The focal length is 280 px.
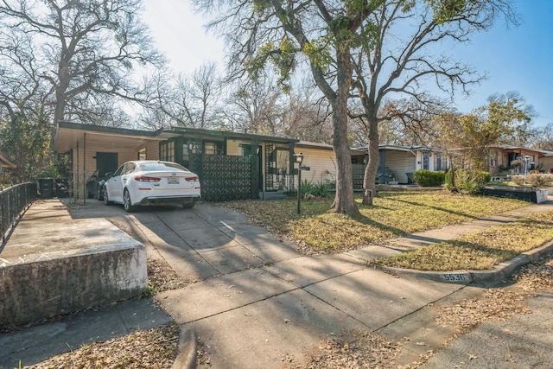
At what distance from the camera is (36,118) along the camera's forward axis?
50.9 feet

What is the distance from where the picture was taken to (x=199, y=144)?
34.2ft

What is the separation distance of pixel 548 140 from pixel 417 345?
203 ft

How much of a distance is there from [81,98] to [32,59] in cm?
327

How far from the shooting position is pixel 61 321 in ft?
9.30

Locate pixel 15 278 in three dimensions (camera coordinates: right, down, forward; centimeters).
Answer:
(-252, 91, 267)

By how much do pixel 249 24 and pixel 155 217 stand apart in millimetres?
7719

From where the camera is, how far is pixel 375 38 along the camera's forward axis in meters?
6.55

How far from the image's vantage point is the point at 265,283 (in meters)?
3.81

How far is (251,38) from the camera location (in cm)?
1034

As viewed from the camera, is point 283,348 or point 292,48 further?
point 292,48

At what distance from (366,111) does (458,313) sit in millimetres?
11121

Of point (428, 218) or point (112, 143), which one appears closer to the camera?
point (428, 218)

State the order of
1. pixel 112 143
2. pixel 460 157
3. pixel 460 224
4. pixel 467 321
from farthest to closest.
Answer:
pixel 460 157 > pixel 112 143 > pixel 460 224 > pixel 467 321

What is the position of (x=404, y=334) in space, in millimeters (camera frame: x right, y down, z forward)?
(1262, 1479, 2727)

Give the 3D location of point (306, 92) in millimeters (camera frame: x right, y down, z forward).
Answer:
(2665, -8267, 24781)

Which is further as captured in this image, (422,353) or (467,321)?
(467,321)

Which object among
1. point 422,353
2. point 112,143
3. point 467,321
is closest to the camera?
point 422,353

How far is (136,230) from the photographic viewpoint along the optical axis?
232 inches

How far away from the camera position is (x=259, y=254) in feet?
16.3

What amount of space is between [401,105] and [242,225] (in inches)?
785

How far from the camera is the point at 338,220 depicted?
7359 mm

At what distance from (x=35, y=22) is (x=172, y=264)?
21384 mm
